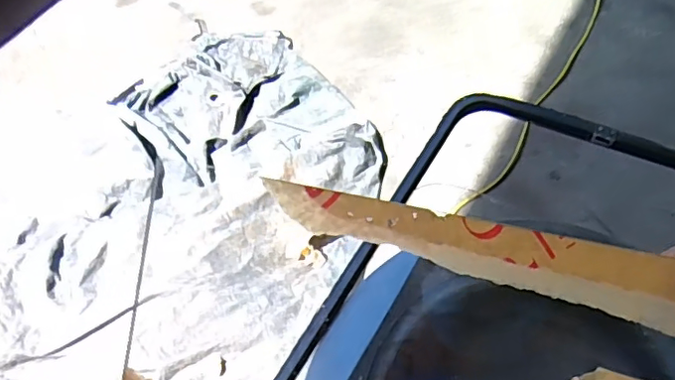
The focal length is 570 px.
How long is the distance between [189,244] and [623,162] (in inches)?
29.80

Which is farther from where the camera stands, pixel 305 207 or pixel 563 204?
pixel 563 204

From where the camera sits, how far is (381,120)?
45.15 inches

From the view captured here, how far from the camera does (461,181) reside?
101.6 centimetres

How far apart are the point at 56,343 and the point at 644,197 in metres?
0.994

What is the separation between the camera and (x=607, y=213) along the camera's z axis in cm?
98.5

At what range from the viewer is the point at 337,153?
1053mm

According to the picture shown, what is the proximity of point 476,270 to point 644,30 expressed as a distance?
122.5 centimetres

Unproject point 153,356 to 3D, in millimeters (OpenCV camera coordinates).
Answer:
(-257, 241, 849)

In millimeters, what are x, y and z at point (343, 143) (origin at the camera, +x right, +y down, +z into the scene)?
(17, -82, 1051)

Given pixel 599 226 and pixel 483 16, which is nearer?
pixel 599 226

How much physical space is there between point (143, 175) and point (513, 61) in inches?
30.20

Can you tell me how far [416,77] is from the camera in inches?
47.49

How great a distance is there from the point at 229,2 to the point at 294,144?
0.529 meters

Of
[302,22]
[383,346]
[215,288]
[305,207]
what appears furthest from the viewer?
[302,22]

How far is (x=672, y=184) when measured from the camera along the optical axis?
92.4 cm

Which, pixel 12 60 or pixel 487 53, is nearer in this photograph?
pixel 487 53

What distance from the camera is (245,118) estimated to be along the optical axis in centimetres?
119.4

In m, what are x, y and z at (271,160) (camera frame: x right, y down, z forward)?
(-0.115, -0.052, 1.098)

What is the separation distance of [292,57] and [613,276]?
1.115 metres

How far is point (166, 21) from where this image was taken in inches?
57.62

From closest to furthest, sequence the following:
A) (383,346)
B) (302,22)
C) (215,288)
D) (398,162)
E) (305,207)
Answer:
(305,207) < (383,346) < (215,288) < (398,162) < (302,22)

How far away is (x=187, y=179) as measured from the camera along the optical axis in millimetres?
1076
